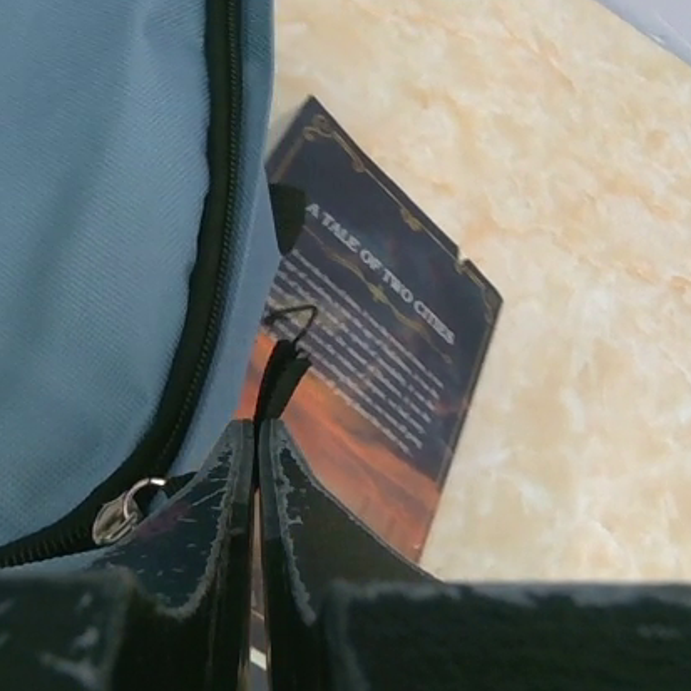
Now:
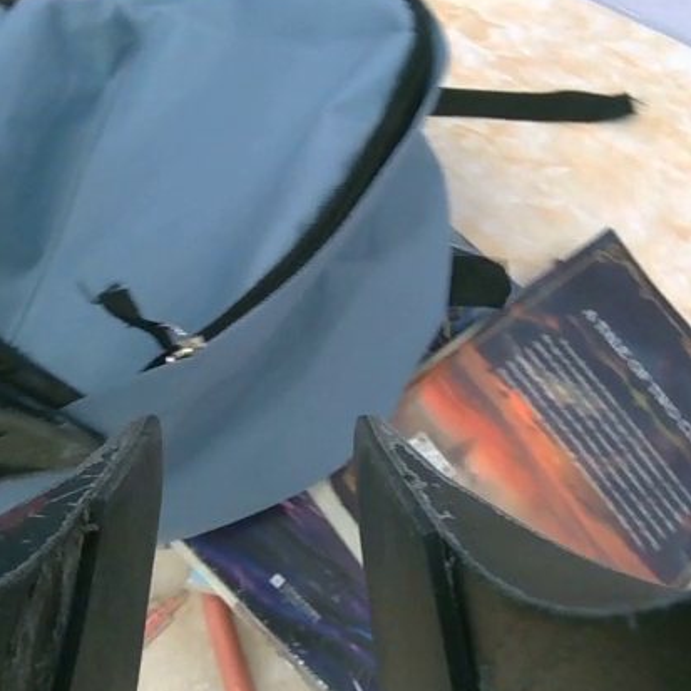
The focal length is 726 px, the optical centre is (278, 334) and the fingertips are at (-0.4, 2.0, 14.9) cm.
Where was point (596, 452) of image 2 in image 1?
[352, 370]
